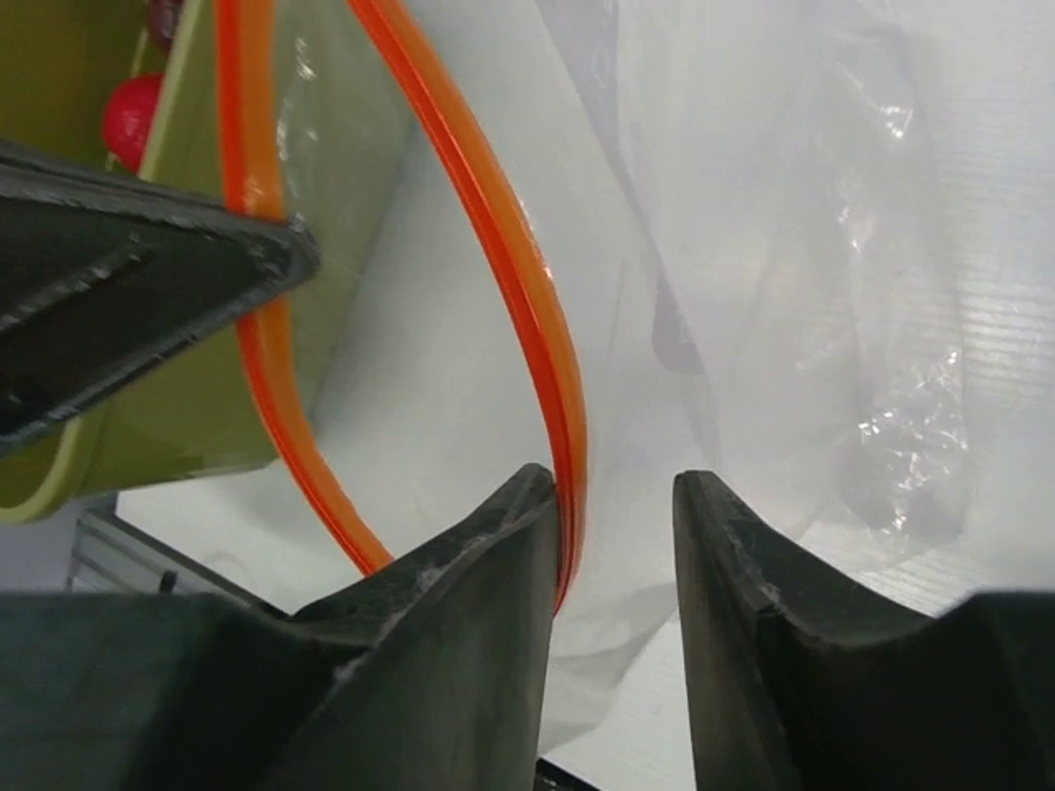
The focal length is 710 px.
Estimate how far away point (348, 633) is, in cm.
6.5
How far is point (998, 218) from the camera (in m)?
0.31
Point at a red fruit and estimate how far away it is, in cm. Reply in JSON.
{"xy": [131, 107], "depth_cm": 46.5}
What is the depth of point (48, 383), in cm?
16.6
